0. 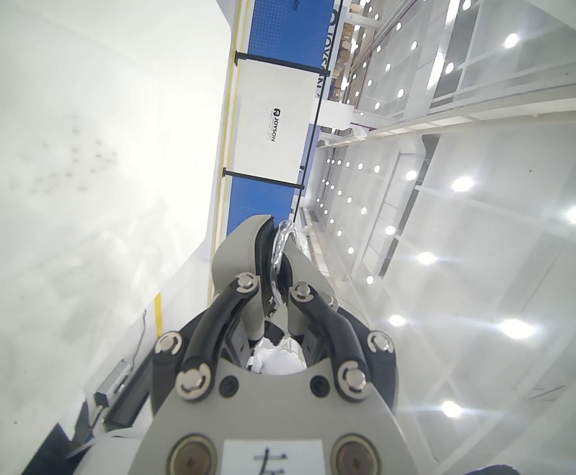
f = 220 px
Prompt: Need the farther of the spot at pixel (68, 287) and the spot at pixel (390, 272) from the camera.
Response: the spot at pixel (390, 272)

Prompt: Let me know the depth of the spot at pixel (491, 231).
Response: roughly 5.67 metres

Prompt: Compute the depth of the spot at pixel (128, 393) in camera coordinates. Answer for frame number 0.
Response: roughly 1.55 metres

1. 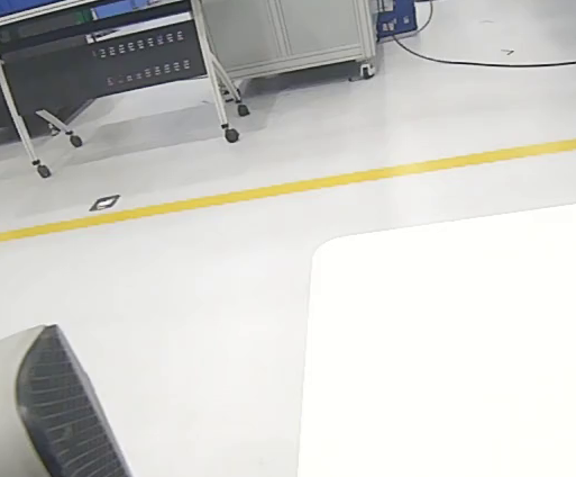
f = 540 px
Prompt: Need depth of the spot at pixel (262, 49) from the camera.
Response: roughly 3.49 metres

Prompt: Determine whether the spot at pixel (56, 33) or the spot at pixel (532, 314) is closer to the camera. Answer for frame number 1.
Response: the spot at pixel (532, 314)

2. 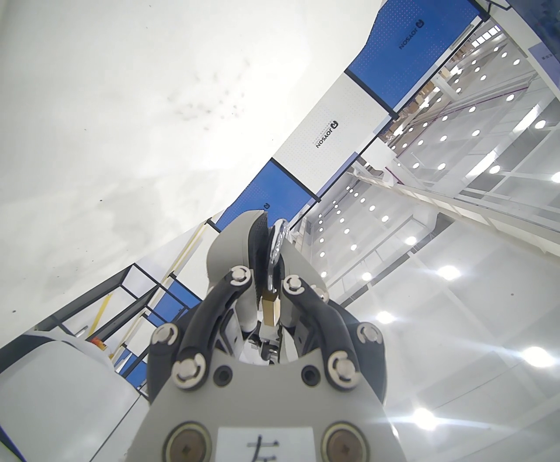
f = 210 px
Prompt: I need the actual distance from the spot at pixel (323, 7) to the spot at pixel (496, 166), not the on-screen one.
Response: roughly 11.39 metres

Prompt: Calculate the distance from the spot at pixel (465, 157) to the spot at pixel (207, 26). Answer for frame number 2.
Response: roughly 12.14 metres

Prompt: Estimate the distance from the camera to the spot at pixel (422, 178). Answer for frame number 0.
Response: roughly 8.37 metres

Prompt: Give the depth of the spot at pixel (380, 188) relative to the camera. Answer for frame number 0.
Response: roughly 9.84 metres

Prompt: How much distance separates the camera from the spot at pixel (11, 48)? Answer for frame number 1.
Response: roughly 3.21 metres

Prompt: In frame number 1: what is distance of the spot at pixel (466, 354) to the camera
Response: roughly 0.36 metres

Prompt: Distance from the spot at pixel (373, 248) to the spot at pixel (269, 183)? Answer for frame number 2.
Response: roughly 8.24 metres

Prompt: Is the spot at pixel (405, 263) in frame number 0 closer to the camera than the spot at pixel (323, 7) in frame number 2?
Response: no

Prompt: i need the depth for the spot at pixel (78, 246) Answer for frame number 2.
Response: roughly 0.19 metres

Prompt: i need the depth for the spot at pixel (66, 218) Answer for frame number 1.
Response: roughly 2.69 metres

